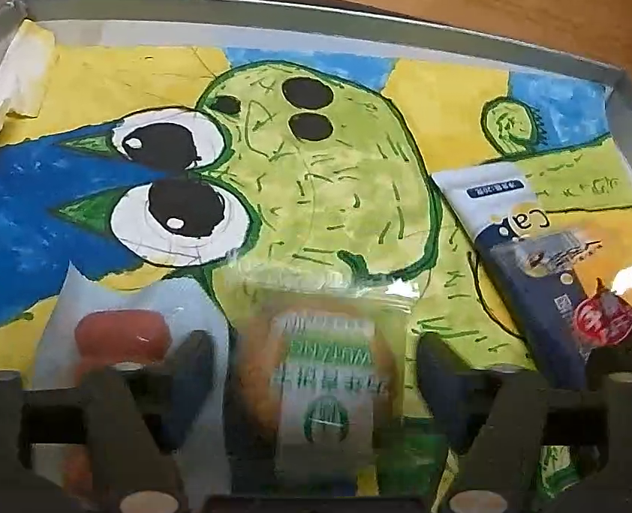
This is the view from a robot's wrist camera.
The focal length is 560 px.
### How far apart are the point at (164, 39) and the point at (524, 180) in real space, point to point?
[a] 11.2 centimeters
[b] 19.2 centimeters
b

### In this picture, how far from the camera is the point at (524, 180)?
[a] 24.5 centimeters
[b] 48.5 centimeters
a

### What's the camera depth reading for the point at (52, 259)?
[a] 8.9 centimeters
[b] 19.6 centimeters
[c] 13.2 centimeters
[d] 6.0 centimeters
b

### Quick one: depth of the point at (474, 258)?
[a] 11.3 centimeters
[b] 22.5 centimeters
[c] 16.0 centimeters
b

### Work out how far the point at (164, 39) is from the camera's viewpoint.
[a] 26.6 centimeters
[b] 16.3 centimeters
a

